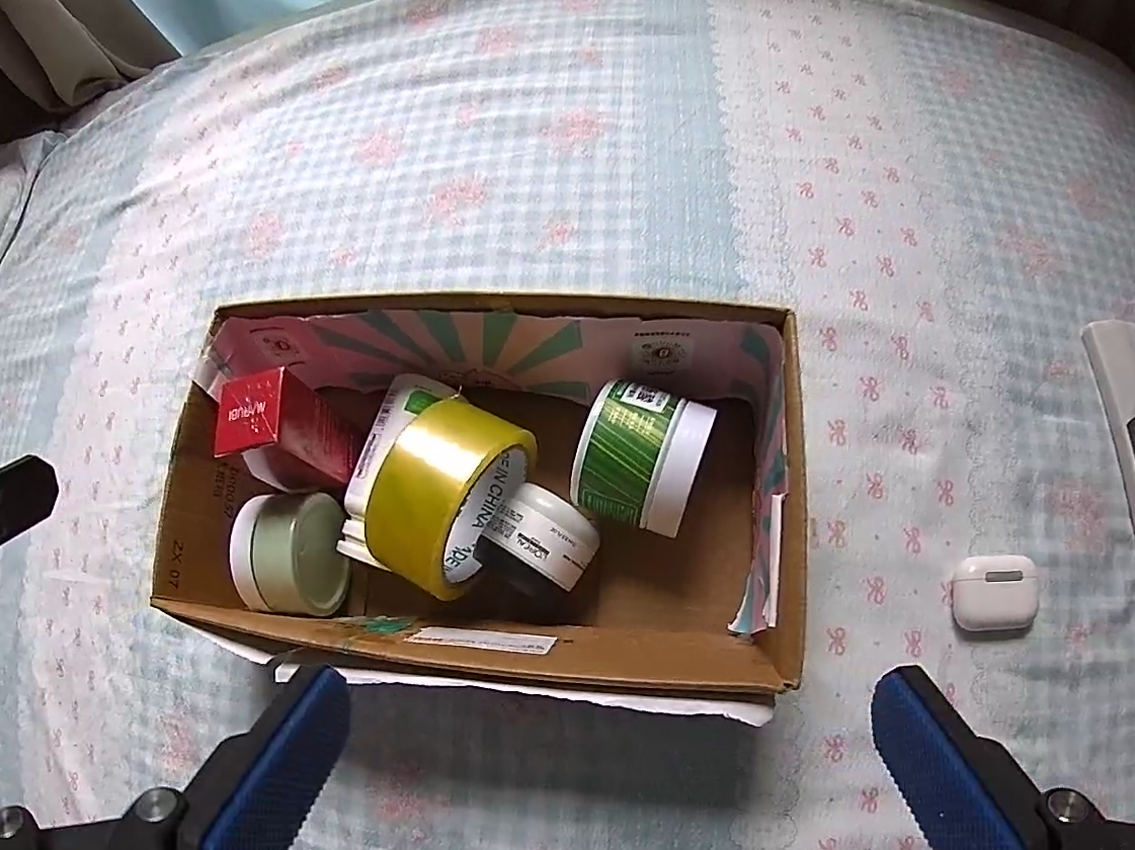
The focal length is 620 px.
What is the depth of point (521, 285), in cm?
38.9
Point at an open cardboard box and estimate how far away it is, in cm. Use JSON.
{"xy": [666, 663], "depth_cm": 25.6}
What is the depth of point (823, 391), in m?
0.36
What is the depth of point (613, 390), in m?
0.30
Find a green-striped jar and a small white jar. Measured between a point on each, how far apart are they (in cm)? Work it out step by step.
Green-striped jar: at (641, 455), depth ≈ 28.4 cm
Small white jar: at (550, 536), depth ≈ 29.8 cm
Difference in the image plane ≈ 5.7 cm
Depth difference = 29.8 - 28.4 = 1.4 cm
Straight-line distance = √(difference in the image plane² + depth difference²) = √(5.7² + 1.4²) = 5.9 cm
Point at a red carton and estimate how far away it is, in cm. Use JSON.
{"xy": [251, 414], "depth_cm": 26.8}
